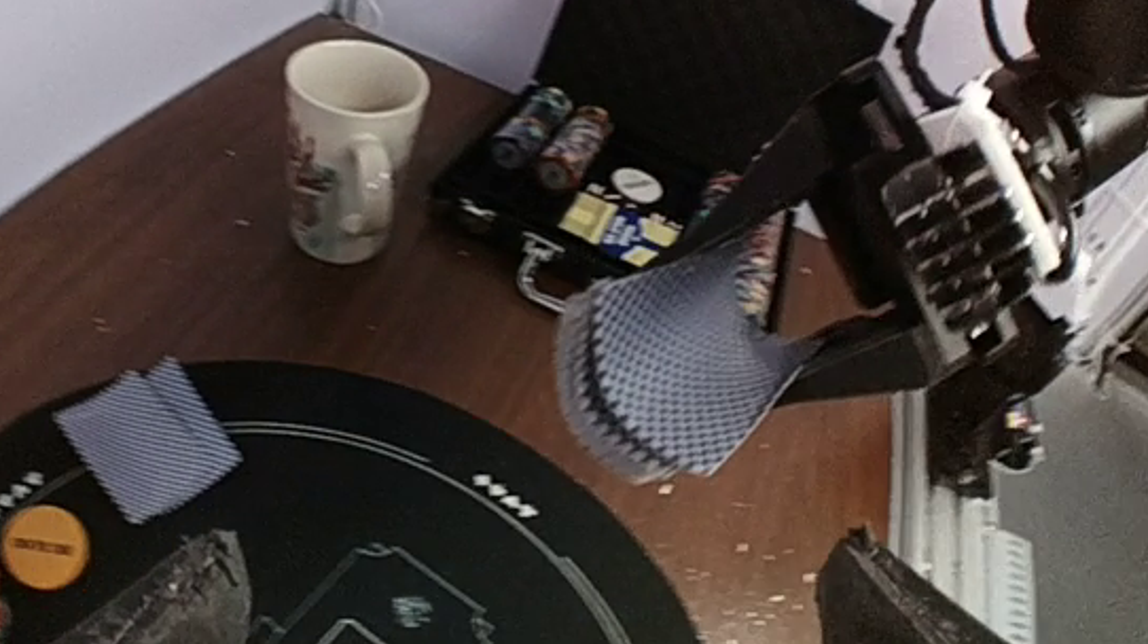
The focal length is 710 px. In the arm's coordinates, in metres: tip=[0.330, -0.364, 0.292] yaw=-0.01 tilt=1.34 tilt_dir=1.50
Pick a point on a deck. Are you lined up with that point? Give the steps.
Deck: at (676, 359)
Going straight down, the gripper lands: below the picture
Gap right in the picture: about 0.049 m
Gap up in the picture: about 0.084 m
Picture right, in the arm's axes = (cos(yaw), sin(yaw)) = (cos(-0.01), sin(-0.01)) = (1.000, -0.010)
Picture up, in the arm's axes = (-sin(yaw), cos(yaw)) = (0.010, 1.000)
Move = gap right * picture right + gap up * picture up = 0.049 * (1.000, -0.010) + 0.084 * (0.010, 1.000) = (0.050, 0.084) m
Goal = tip + move = (0.330, -0.364) + (0.050, 0.084) = (0.380, -0.280) m
Distance to move = sqrt(0.050^2 + 0.084^2) = 0.098 m
Lined up (within 0.02 m)? 0.098 >= 0.02, so no
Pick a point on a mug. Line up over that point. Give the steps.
Mug: at (339, 189)
Going straight down, the gripper lands: below the picture
Gap right in the picture: about -0.084 m
Gap up in the picture: about 0.319 m
Picture right, in the arm's axes = (cos(yaw), sin(yaw)) = (cos(-0.01), sin(-0.01)) = (1.000, -0.010)
Picture up, in the arm's axes = (-sin(yaw), cos(yaw)) = (0.010, 1.000)
Move = gap right * picture right + gap up * picture up = -0.084 * (1.000, -0.010) + 0.319 * (0.010, 1.000) = (-0.081, 0.320) m
Goal = tip + move = (0.330, -0.364) + (-0.081, 0.320) = (0.249, -0.044) m
Distance to move = sqrt((-0.081)^2 + 0.320^2) = 0.330 m
Already lined up (within 0.02 m)? 0.330 >= 0.02, so no
